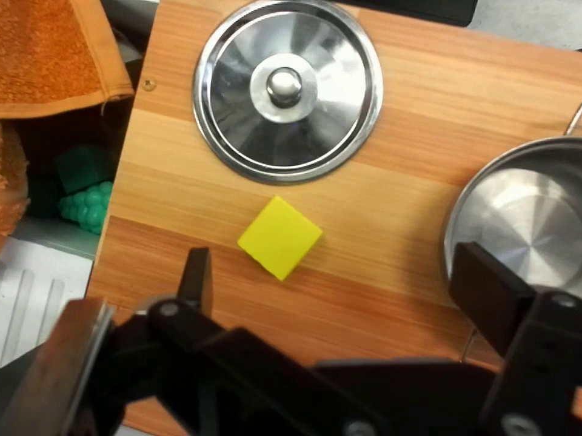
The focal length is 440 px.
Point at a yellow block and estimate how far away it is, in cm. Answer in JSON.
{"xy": [279, 237], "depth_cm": 23.6}
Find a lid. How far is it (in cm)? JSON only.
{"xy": [288, 94], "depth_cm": 25.0}
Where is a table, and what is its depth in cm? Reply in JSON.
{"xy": [391, 200], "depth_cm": 25.4}
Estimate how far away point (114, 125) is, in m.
0.32
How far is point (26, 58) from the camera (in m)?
0.26
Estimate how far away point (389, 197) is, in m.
0.25
